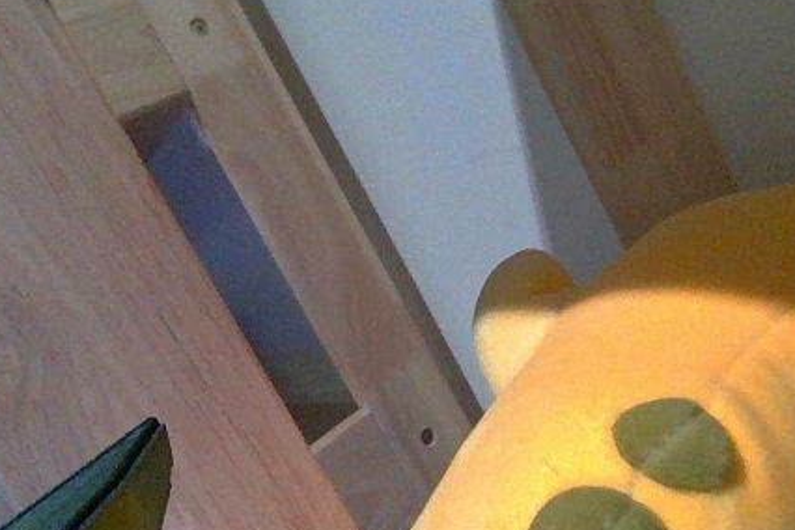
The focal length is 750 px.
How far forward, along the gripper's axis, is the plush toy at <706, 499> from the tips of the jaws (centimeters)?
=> The plush toy at <706, 499> is 0.8 cm ahead.
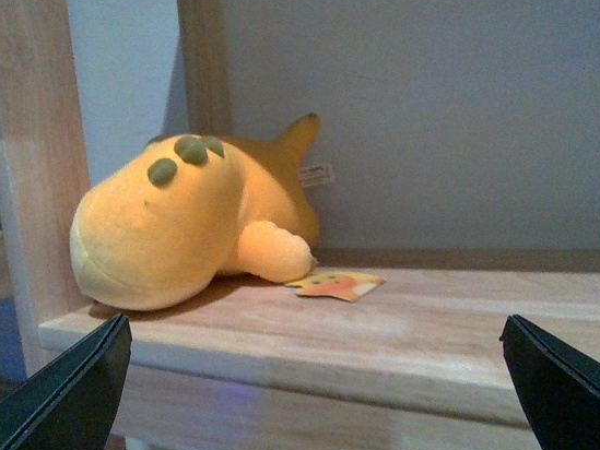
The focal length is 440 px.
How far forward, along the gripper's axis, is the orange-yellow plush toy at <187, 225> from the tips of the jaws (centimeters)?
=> The orange-yellow plush toy at <187, 225> is 17.2 cm ahead.
